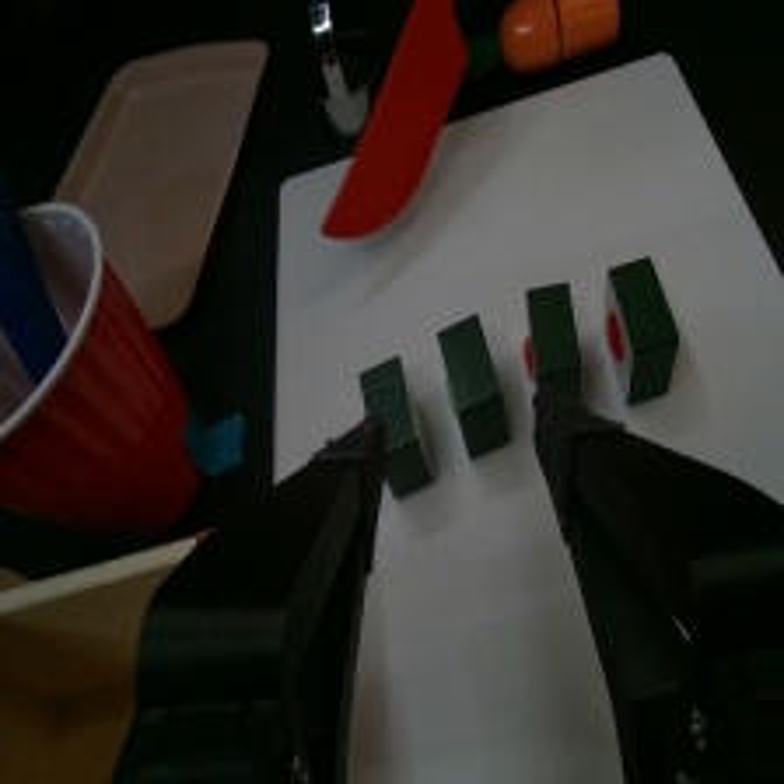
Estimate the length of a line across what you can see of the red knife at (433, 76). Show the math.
Actual size ≈ 3.8 cm
Endpoints: (393, 61), (455, 85)
Size in pixels = √((455 − 393)² + (85 − 61)²) = 66 px
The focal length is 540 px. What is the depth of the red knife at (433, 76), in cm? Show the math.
Distance = focal length × actual size / size in pixels = 540 × 3.8 / 66 = 31.1 cm
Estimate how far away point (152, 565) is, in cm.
16.1
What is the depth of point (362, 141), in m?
0.28
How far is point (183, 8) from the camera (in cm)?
47.2
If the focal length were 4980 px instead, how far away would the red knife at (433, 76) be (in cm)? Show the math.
Distance = focal length × actual size / size in pixels = 4980 × 3.8 / 66 = 286.7 cm
